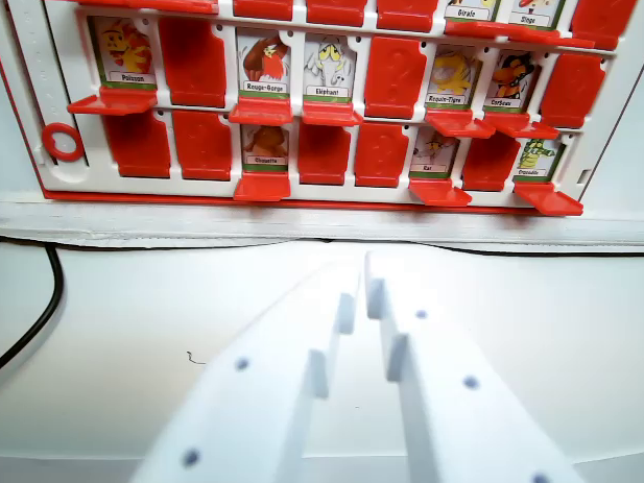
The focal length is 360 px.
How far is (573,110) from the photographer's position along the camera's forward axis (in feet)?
0.627

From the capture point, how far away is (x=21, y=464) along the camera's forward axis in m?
0.187

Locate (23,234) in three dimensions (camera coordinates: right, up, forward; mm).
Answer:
(-167, 4, 202)

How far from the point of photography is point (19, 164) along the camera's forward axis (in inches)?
7.66

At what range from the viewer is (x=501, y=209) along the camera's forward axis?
22.9 centimetres

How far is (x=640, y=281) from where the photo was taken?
0.252 metres

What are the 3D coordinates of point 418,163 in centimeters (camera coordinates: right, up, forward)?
(5.7, 4.7, 21.2)

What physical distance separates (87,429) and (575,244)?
1.022ft

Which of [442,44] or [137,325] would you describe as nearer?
[442,44]

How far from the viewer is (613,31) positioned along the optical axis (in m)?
0.170

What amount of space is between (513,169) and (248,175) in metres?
0.156

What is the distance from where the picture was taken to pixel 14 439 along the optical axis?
19.0 cm

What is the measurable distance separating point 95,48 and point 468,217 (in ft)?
0.721

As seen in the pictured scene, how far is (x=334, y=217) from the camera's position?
221mm

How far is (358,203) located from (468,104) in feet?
0.263

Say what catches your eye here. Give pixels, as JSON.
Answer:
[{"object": "black cable", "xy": [57, 286]}]

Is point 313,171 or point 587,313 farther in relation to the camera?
point 587,313

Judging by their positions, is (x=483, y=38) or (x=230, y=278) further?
(x=230, y=278)
